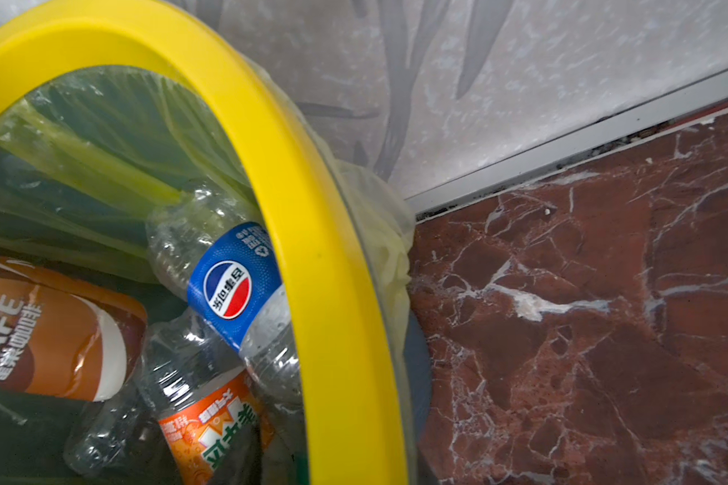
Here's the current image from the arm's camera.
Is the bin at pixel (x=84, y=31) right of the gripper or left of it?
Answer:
left
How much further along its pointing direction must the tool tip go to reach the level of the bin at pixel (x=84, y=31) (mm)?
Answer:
83mm
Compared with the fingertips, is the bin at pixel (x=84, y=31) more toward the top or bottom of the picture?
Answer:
top
